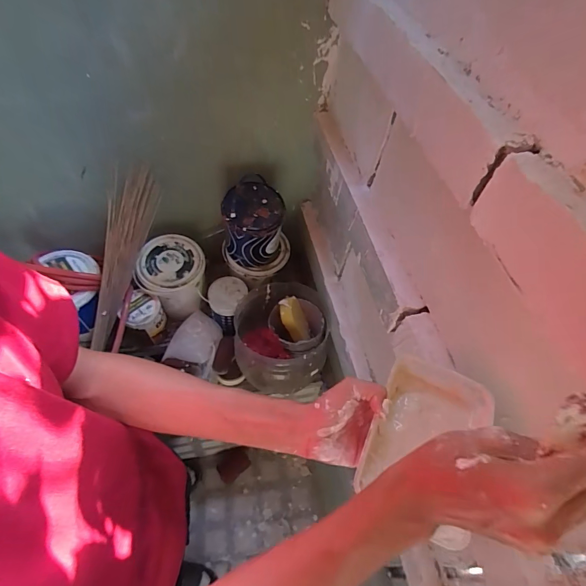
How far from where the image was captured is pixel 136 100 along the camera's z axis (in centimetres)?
77.9

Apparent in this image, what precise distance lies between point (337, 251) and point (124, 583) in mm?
743

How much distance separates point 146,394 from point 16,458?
166 millimetres

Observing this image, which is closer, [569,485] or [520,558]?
[569,485]

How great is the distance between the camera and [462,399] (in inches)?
17.17

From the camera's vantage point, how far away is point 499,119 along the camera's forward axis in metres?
0.399

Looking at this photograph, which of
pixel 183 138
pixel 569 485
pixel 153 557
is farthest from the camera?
pixel 183 138

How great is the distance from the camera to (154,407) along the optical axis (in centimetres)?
40.9

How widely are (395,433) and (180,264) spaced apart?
0.741 m

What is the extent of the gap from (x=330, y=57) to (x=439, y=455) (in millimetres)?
788

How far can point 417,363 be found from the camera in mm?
446

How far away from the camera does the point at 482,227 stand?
0.395 metres

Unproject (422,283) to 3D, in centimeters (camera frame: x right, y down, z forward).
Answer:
(20.5, -1.5, 60.5)

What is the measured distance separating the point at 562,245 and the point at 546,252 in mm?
17

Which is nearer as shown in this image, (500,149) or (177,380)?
(500,149)

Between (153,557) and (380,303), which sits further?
(380,303)

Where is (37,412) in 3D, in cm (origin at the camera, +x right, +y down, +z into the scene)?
(-17.7, 8.2, 26.5)

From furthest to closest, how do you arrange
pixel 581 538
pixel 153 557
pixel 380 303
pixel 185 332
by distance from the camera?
pixel 185 332 > pixel 380 303 > pixel 153 557 > pixel 581 538

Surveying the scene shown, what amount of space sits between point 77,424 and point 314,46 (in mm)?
789

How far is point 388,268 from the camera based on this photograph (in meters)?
0.633

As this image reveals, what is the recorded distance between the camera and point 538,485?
0.732ft

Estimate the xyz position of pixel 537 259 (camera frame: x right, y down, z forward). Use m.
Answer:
(0.218, -0.030, 0.342)

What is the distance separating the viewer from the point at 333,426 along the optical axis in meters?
0.397
